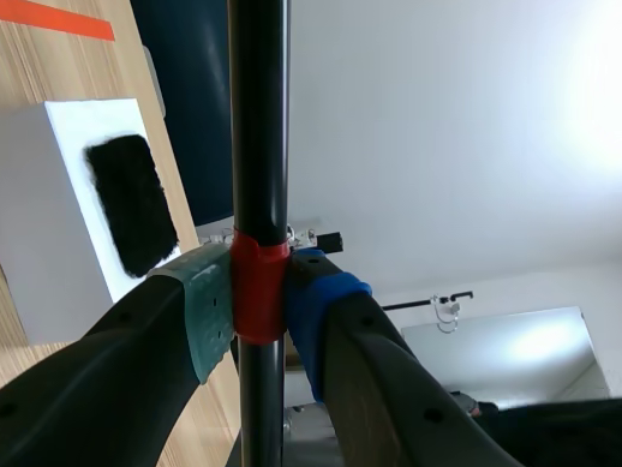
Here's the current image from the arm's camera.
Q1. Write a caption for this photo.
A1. A gripper holds an upright pole beside a box on a wooden surface.

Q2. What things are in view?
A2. In view are a gripper, a black rod with a red band, a white box with a black furry patch, a wooden surface and an orange strip.

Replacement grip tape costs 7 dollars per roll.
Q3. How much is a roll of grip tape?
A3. A roll of grip tape costs 7 dollars.

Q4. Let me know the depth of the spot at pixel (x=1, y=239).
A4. 30.5 cm

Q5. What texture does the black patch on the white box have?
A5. The black patch looks soft and furry.

